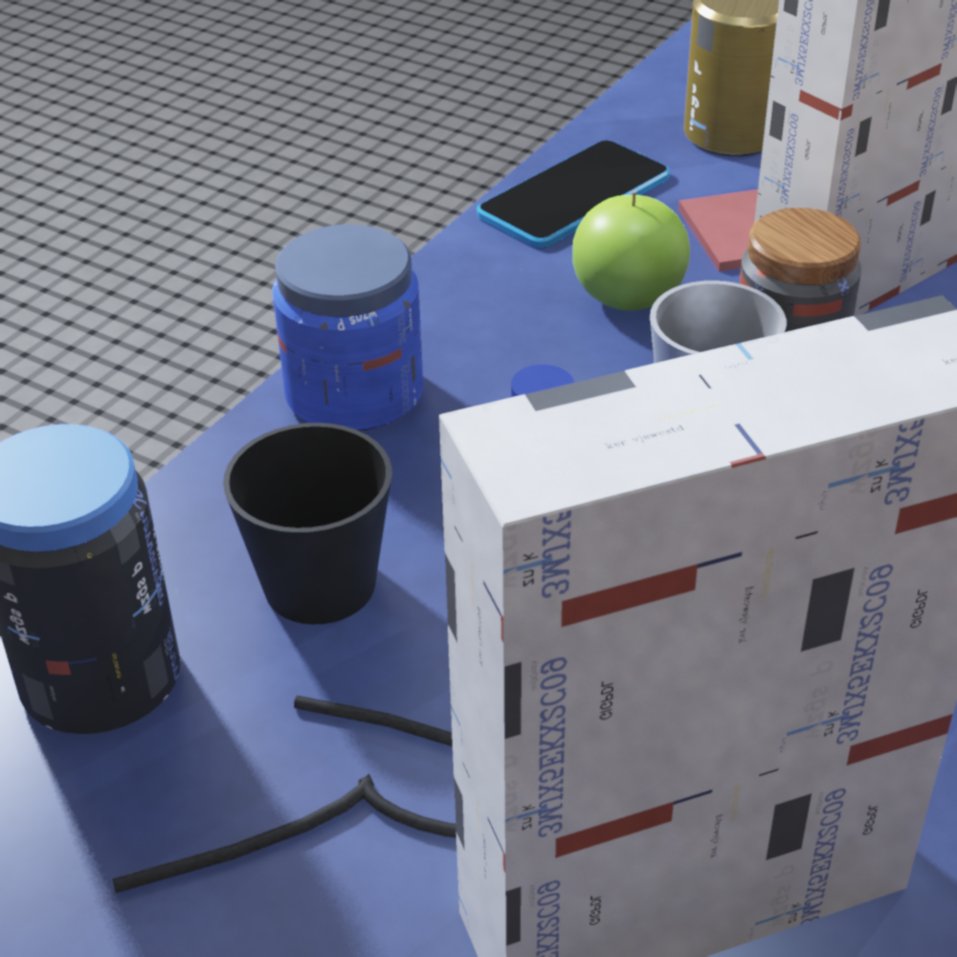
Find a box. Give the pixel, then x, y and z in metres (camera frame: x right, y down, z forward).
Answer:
[702, 638], at (0.077, 0.055, 0.546)

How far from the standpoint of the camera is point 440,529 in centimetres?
89.1

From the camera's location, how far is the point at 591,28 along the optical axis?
2942mm

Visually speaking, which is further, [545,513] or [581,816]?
[581,816]

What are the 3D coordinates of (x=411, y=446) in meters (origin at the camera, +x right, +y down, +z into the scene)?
(-0.040, -0.019, 0.947)

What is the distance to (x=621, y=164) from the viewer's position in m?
1.179

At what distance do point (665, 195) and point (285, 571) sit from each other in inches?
19.45

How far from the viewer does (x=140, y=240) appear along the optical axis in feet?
7.912

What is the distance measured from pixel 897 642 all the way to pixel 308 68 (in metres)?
2.426

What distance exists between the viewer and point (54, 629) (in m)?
0.728

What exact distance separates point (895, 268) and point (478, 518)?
0.617m

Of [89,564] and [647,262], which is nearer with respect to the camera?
[89,564]

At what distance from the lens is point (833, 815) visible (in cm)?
64.7

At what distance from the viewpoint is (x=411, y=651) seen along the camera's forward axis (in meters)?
0.821

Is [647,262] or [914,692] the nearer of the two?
[914,692]

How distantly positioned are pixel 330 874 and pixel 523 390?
0.783 feet

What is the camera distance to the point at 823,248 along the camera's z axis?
2.957 ft

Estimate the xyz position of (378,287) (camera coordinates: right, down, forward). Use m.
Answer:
(-0.056, -0.107, 0.899)
